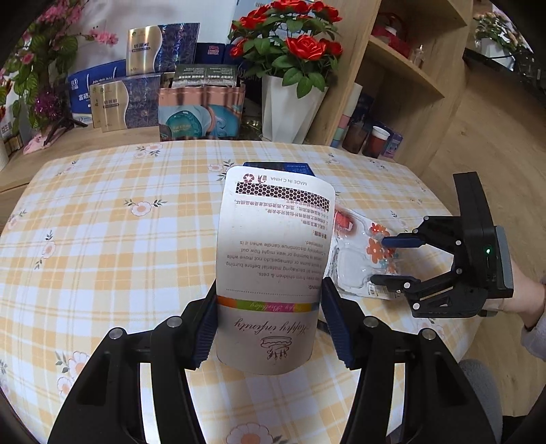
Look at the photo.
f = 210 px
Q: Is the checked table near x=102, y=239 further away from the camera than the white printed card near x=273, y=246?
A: Yes.
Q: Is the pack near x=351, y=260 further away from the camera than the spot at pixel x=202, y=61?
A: No.
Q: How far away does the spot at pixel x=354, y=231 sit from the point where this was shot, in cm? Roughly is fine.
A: 26
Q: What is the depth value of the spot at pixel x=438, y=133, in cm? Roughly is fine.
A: 56
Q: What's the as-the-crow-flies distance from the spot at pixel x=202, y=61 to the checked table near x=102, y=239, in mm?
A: 591
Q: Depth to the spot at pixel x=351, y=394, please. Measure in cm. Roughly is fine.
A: 15
